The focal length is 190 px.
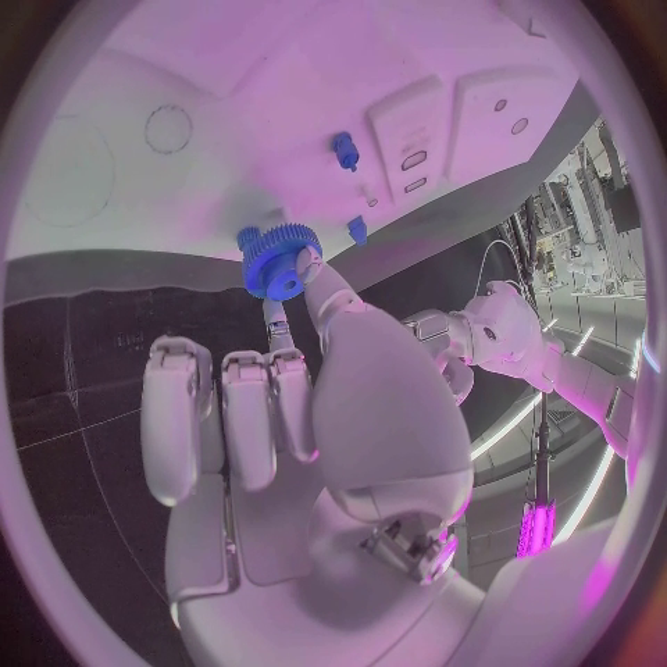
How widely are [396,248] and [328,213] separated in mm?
243

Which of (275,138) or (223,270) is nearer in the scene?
(275,138)

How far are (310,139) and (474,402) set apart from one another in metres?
1.385

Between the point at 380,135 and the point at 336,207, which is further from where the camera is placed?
the point at 336,207

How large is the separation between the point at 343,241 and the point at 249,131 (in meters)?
0.193

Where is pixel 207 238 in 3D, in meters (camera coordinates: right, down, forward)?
(-0.102, -0.065, 0.134)

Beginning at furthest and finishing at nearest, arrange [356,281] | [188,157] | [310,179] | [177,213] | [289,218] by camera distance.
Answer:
[356,281] → [289,218] → [310,179] → [177,213] → [188,157]

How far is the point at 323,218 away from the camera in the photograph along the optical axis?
0.185 meters

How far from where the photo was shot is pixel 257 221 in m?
0.147

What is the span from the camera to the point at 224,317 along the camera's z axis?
0.714 m

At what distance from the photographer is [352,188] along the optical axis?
15.2cm

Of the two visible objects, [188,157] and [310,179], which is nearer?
[188,157]

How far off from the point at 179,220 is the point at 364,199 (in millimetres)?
170

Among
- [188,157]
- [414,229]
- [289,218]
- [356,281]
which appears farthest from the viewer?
[356,281]

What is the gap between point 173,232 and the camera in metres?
0.106

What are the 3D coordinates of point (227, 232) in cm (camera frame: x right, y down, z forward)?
(-8.7, -7.0, 14.1)

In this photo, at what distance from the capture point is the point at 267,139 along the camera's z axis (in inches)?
3.26

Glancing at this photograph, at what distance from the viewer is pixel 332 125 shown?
0.289 feet

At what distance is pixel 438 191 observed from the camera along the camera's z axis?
18.6cm

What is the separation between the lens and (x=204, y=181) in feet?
0.284

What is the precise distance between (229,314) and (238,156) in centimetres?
74.8

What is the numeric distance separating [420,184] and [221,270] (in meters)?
0.230

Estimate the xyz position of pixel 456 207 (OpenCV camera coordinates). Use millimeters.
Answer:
(218, -169, 244)
